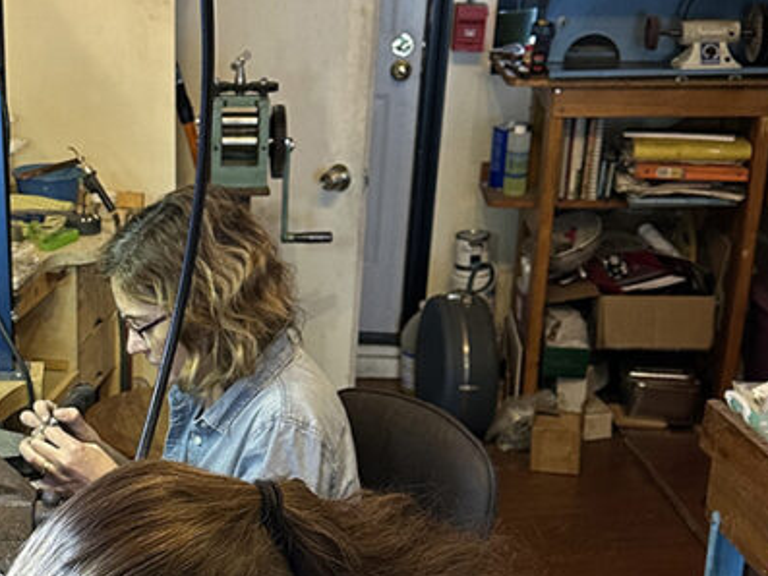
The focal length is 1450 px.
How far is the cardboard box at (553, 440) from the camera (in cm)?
420.3
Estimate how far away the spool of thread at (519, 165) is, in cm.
431.2
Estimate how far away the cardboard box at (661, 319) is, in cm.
433.6
